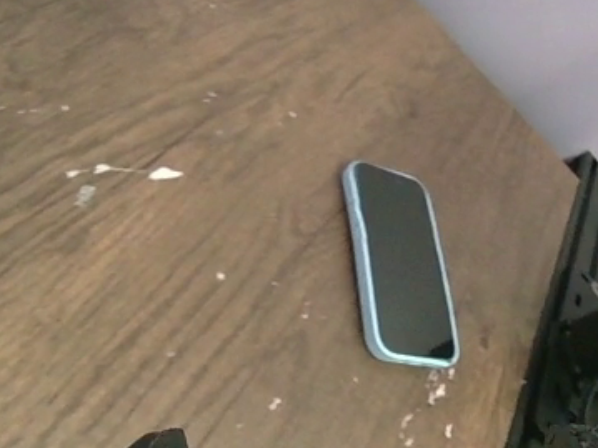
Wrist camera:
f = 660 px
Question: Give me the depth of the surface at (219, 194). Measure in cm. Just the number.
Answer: 41.0

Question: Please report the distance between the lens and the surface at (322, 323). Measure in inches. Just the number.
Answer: 15.9

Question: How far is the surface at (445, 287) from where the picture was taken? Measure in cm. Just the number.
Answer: 46.6

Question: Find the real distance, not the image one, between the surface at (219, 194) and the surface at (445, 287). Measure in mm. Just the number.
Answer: 177

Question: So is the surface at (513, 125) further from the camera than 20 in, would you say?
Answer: Yes

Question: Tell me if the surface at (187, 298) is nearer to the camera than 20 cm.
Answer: No

